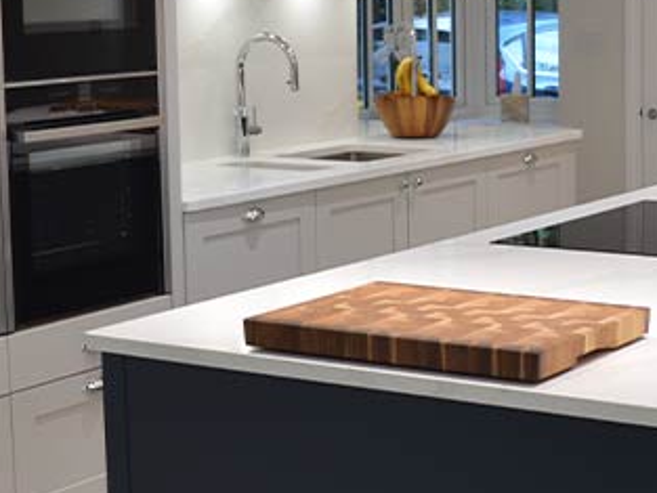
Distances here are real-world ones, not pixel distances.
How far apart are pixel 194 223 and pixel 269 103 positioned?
1415 millimetres

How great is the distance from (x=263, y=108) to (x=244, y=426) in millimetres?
3333

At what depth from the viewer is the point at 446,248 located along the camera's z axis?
3823 mm

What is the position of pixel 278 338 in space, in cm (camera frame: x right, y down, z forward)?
(-8, 15, 286)

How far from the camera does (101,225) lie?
4588 millimetres

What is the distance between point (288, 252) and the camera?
5.26 metres

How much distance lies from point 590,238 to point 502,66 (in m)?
5.11

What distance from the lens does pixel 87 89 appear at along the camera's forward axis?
4494 mm

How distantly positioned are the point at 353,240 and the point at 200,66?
0.84m

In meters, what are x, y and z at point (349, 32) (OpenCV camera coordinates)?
(0.08, -0.81, 6.54)

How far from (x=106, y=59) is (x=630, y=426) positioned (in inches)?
93.9

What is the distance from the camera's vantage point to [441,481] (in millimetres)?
2737

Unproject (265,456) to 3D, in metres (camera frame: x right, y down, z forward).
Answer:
(-0.10, 0.35, 2.93)

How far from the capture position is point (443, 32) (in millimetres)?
8964

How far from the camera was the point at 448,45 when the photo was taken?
8978 millimetres

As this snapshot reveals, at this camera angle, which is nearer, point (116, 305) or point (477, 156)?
point (116, 305)

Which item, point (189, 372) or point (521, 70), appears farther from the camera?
point (521, 70)

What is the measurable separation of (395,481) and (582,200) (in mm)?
5777

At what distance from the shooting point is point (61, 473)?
14.8 ft

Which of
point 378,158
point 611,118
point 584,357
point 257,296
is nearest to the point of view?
point 584,357

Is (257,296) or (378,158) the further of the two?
(378,158)

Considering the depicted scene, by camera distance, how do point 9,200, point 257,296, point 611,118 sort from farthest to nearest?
point 611,118
point 9,200
point 257,296

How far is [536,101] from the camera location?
8.88m
